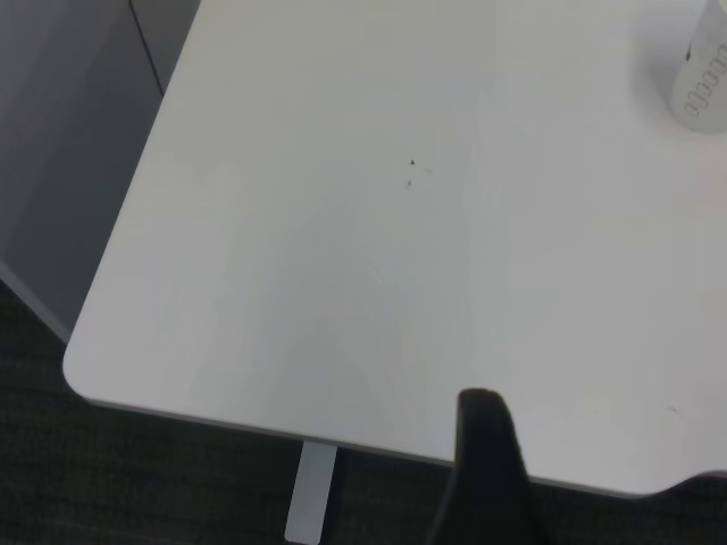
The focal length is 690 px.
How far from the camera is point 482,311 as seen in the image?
1.686 feet

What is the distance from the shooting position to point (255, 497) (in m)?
1.344

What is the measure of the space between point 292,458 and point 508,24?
0.980 metres

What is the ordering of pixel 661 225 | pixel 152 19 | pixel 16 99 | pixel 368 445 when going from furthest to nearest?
pixel 152 19, pixel 16 99, pixel 661 225, pixel 368 445

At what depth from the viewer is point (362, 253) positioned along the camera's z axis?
53.6 centimetres

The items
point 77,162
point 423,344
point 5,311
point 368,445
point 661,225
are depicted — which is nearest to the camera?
point 368,445

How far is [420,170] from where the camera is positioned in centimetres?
57.0

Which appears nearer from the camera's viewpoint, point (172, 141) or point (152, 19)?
point (172, 141)

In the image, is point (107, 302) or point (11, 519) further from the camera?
point (11, 519)

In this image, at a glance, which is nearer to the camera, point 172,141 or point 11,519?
point 172,141

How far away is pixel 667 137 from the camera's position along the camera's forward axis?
1.919 ft

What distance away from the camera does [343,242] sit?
54.0 centimetres

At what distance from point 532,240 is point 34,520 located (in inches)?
47.17

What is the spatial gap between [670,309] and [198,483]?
3.528ft

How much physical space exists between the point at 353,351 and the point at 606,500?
39.06 inches

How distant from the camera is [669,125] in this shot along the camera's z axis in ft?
1.937

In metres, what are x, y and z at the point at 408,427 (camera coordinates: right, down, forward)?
(0.025, 0.100, 0.475)

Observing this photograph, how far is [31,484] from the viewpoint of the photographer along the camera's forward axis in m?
1.357

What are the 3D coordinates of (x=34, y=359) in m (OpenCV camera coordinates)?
(-0.703, 0.165, 1.469)

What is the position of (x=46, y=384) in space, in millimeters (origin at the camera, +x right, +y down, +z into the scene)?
(-669, 214, 1445)

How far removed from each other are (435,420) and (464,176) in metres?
0.205

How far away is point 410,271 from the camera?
0.528 m

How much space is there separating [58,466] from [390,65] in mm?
1126
